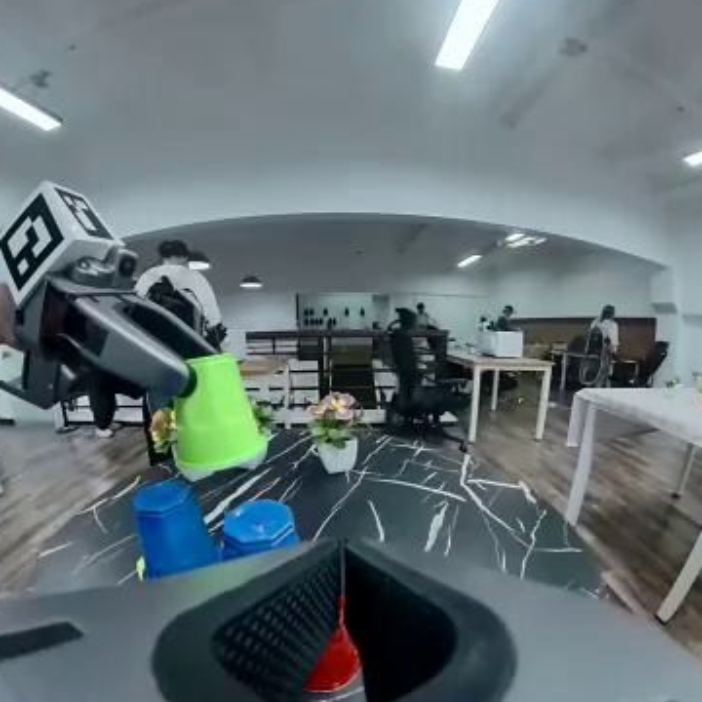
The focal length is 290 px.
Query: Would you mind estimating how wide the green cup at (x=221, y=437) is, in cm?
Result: 5.2 centimetres
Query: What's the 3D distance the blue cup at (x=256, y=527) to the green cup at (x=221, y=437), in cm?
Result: 6.7 centimetres
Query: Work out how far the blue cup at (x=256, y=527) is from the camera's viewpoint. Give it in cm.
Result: 17.3 centimetres
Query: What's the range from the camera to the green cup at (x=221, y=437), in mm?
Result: 197 millimetres
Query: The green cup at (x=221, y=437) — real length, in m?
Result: 0.079 metres
